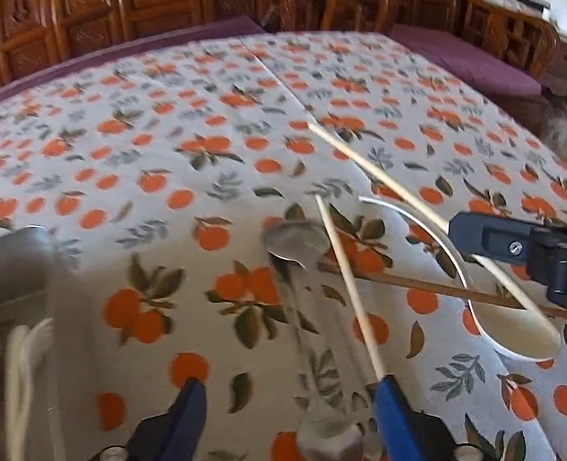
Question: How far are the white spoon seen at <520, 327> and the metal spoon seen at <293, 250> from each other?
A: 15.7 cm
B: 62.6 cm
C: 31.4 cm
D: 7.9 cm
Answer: A

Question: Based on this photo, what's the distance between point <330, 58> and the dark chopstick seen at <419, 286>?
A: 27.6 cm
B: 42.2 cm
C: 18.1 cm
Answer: B

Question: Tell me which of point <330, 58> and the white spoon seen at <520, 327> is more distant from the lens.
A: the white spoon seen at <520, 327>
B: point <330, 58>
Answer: B

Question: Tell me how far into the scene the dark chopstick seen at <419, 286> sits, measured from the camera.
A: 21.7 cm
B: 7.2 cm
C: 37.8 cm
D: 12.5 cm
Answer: A

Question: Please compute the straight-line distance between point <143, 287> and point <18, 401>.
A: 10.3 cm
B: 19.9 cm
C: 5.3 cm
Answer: A

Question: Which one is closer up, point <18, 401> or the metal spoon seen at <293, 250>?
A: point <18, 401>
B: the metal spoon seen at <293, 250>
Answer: A

